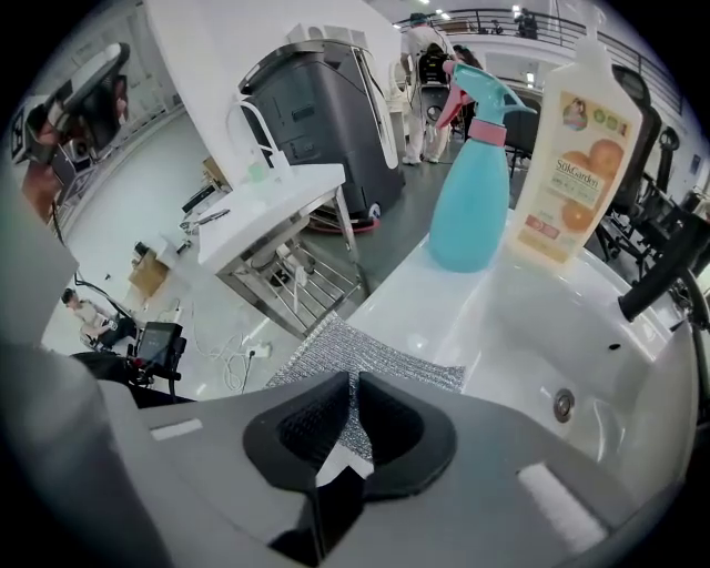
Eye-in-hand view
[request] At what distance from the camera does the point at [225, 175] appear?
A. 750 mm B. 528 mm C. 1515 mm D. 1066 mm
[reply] A
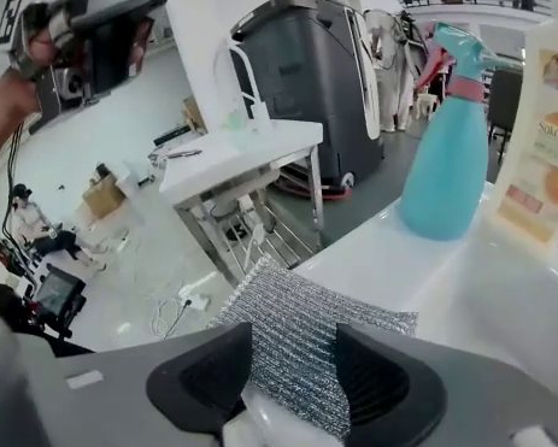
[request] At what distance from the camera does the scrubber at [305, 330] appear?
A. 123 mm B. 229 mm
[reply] A
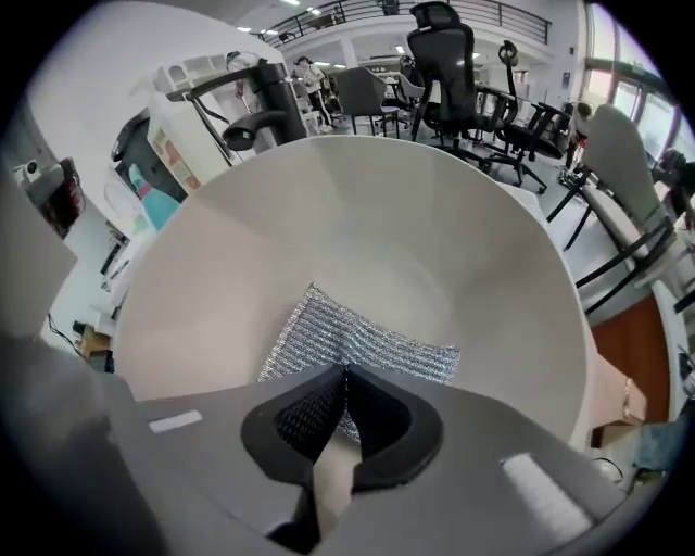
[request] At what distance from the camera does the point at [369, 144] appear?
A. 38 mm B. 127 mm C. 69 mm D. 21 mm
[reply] B
